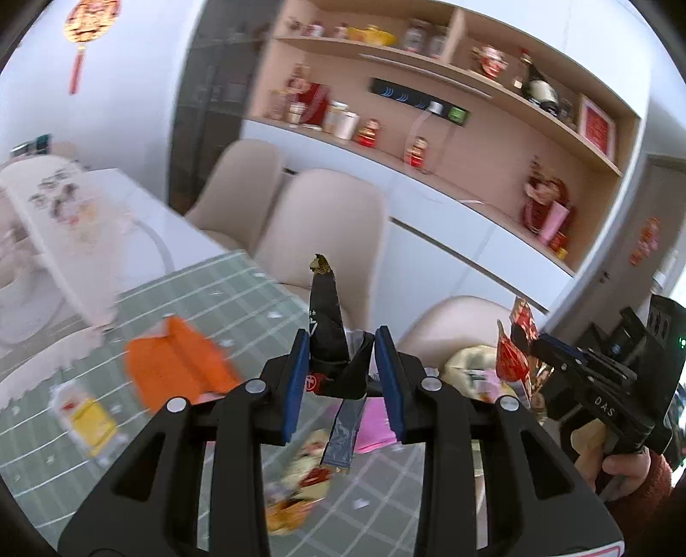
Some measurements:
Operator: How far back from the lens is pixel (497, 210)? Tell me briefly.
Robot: Looks like 100.8 cm.
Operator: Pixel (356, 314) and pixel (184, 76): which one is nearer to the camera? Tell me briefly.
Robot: Pixel (356, 314) is nearer.
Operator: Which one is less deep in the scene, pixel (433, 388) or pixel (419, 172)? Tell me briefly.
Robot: Pixel (433, 388) is in front.
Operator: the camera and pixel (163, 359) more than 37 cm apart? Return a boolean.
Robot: False
